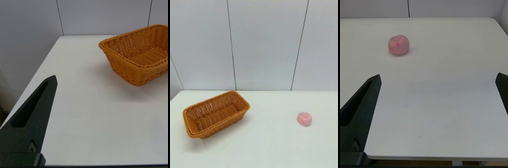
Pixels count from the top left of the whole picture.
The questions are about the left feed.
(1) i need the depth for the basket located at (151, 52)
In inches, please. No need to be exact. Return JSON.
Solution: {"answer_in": 21}
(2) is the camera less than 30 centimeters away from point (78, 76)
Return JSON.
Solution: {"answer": false}
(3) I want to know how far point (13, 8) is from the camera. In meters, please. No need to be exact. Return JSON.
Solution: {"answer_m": 0.69}
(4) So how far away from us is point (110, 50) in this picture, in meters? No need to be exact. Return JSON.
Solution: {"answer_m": 0.41}
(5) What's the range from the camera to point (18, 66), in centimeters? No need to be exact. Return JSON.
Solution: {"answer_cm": 90}
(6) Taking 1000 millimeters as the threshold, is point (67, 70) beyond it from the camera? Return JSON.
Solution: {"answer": false}
